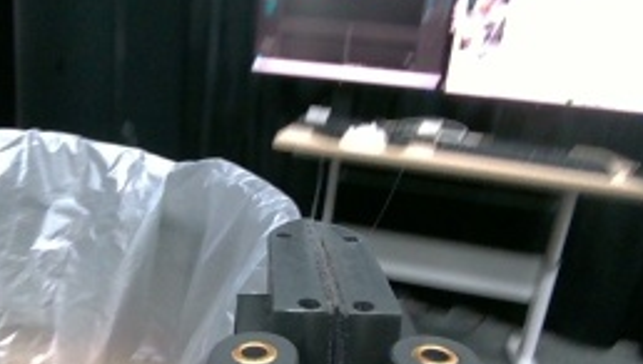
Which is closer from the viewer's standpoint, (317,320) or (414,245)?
(317,320)

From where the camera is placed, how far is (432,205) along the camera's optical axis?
1955mm

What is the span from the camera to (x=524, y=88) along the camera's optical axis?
5.488ft

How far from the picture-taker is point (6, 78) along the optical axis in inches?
53.71

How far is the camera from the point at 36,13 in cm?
140.5

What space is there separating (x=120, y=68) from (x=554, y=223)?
138.9cm

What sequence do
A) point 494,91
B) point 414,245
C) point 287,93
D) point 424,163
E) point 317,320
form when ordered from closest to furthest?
point 317,320
point 424,163
point 494,91
point 414,245
point 287,93

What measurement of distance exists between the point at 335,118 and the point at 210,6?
667 mm

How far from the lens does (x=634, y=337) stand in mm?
2018

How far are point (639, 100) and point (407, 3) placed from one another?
69.3cm

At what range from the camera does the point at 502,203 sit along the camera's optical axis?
1.864 meters

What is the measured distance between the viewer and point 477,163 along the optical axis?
143.7 cm

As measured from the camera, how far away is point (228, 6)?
6.680ft

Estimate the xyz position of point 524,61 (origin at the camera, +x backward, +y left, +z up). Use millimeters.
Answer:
(-1663, -580, 345)

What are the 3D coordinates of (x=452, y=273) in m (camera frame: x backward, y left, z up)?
(-1.838, -0.431, -0.306)

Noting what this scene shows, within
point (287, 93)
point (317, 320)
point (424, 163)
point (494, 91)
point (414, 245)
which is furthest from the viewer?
point (287, 93)

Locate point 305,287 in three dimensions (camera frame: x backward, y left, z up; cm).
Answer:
(-8.6, 0.3, -1.7)

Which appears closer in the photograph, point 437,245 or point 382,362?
point 382,362

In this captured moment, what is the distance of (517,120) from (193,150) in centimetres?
117.8

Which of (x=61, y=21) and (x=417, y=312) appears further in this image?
(x=417, y=312)

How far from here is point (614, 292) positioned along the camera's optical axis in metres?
1.970

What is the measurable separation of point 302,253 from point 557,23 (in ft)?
5.608

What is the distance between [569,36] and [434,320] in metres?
1.053
